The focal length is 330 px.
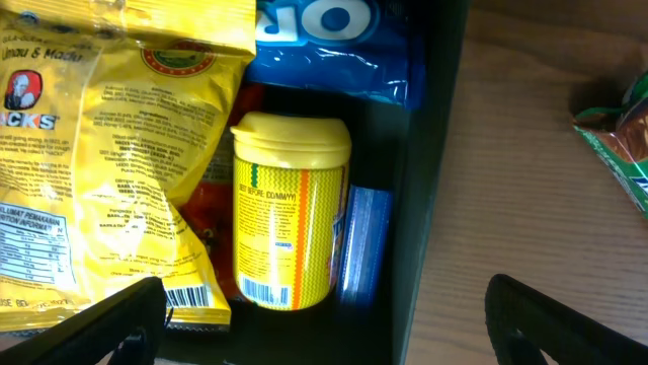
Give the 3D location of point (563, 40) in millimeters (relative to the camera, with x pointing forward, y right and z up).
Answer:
(166, 124, 72)

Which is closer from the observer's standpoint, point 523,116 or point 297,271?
point 297,271

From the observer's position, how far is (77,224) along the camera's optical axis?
0.422 ft

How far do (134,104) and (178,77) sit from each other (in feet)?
0.065

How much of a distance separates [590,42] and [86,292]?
268 mm

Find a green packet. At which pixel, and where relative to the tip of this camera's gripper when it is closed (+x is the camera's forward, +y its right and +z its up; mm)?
(618, 132), offset (60, 142, 58)

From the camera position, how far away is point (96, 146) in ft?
0.397

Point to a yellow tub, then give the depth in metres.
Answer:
(289, 208), 0.141 metres

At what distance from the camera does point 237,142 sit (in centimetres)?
14.2

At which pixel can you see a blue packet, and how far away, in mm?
(334, 41), 140 mm

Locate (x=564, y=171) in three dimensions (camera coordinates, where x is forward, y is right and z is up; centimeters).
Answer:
(18.2, 13.6, 0.5)

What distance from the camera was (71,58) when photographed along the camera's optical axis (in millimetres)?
128

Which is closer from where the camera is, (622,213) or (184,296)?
(184,296)

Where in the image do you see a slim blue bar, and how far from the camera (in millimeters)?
[365,243], 159 millimeters

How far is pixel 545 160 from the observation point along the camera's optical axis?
182 mm

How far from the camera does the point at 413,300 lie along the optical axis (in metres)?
0.127

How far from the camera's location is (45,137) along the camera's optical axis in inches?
4.88

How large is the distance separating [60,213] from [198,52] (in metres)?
0.085

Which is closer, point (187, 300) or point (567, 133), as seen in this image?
point (187, 300)

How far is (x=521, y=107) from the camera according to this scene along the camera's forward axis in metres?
0.177

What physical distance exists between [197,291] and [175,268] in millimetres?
17
